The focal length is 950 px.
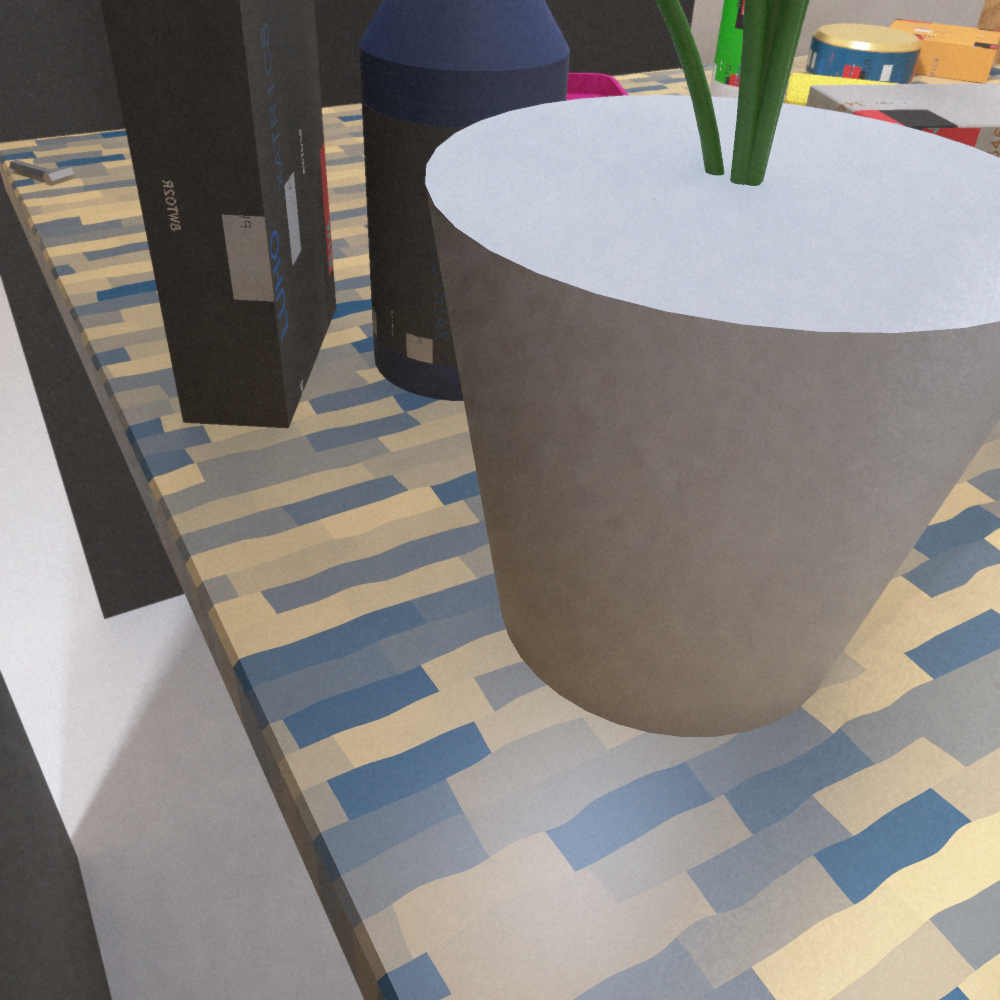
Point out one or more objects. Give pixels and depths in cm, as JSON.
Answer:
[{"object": "can", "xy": [864, 53], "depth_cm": 73.2}]

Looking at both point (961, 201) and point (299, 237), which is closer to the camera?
point (961, 201)

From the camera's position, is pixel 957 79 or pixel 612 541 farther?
pixel 957 79

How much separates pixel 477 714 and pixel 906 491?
116mm

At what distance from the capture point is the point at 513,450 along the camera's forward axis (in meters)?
0.195

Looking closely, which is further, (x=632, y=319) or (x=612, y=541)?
(x=612, y=541)

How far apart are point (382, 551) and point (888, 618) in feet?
0.488

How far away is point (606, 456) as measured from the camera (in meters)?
0.175

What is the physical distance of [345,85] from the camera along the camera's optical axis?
1006mm

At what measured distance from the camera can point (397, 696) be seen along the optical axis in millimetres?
241

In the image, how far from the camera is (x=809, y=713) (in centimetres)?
24.2

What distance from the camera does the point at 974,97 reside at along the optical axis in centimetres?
48.5

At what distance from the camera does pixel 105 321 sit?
0.396 metres

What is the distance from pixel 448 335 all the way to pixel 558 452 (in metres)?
0.167

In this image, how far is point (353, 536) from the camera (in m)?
0.291

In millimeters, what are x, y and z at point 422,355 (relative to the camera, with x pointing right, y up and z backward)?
(-28, 53, -347)

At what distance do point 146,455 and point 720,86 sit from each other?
0.553 metres

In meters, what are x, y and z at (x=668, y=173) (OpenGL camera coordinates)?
(0.036, 0.069, -0.200)
